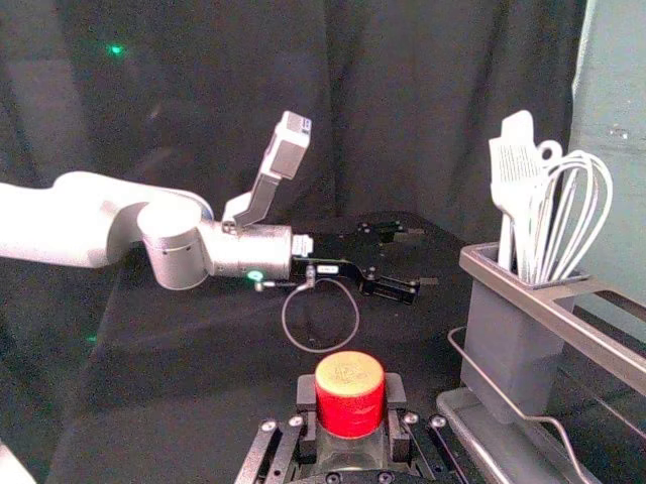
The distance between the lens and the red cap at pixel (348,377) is 5.6 inches.
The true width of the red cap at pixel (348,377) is 1.0 inches.
